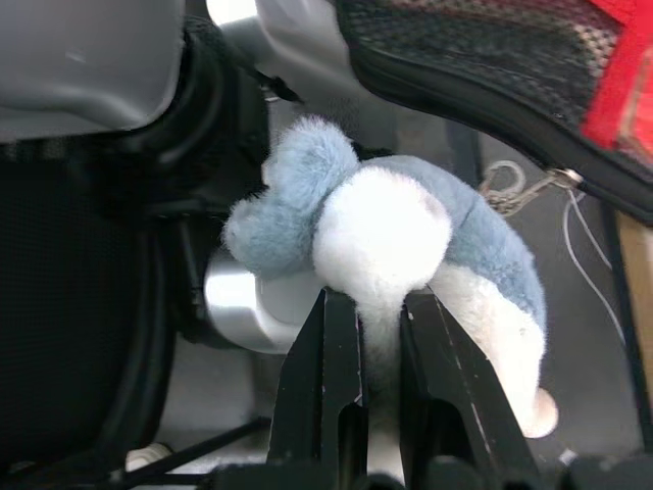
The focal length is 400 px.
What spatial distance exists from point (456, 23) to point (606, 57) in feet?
0.211

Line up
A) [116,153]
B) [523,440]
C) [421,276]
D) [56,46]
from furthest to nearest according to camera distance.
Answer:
1. [116,153]
2. [56,46]
3. [421,276]
4. [523,440]

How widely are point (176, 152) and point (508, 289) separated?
17.7 cm

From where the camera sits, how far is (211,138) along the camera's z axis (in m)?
0.219

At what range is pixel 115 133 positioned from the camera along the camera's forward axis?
19.6 centimetres

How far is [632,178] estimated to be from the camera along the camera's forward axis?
15.8 cm

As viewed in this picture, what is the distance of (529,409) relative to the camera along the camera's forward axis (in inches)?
4.19

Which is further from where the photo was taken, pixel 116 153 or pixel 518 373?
pixel 116 153

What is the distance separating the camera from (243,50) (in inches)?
11.05

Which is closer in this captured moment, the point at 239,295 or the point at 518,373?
the point at 518,373

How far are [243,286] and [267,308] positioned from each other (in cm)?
2.1

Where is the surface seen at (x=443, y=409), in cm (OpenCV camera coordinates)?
(1.9, 2.6, 6.4)

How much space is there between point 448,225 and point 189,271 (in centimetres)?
20.5

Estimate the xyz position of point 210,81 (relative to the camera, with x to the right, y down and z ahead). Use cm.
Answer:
(-5.7, -8.5, 20.9)

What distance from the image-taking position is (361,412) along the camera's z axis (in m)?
0.064

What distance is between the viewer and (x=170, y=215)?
251 mm

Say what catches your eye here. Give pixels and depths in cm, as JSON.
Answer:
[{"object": "blue-and-white plush toy", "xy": [399, 230], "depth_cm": 8.4}]

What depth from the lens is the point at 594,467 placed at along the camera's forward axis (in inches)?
2.00
